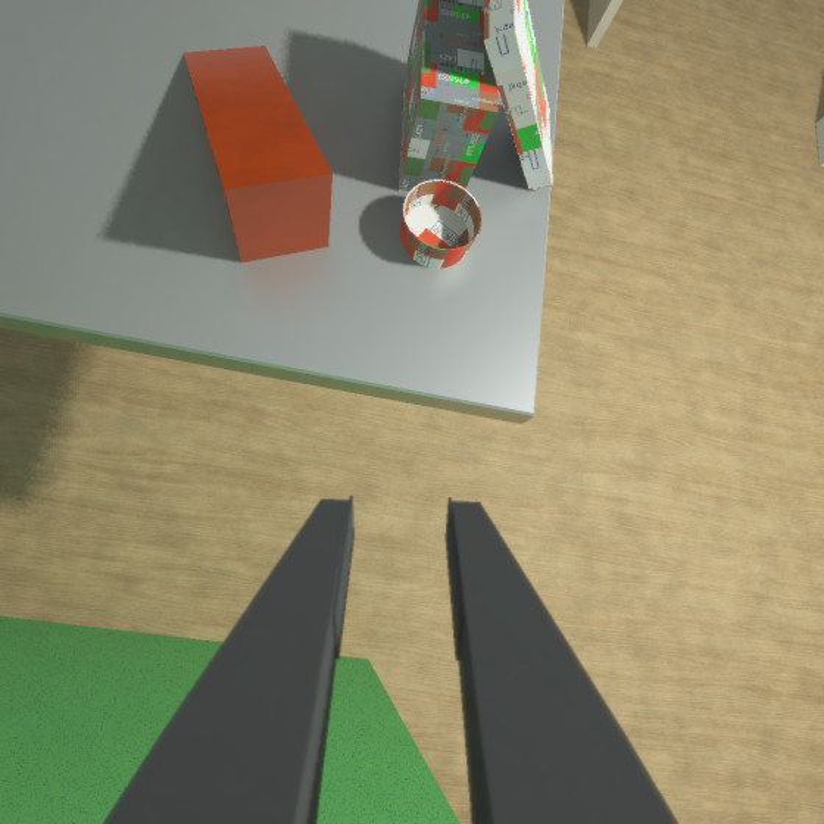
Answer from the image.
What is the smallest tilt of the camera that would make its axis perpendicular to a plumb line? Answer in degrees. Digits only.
72
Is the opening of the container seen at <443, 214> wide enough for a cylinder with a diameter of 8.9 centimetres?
No
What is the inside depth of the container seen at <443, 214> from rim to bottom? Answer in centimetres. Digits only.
2.6
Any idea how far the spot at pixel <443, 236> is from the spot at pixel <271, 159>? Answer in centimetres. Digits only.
15.1
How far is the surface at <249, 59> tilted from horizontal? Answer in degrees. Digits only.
23
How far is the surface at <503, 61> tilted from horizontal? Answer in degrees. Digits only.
90
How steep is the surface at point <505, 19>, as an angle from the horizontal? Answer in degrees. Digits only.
33
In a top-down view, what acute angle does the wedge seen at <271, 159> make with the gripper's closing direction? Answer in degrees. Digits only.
71
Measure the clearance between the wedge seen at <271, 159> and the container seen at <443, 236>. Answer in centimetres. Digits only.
5.8
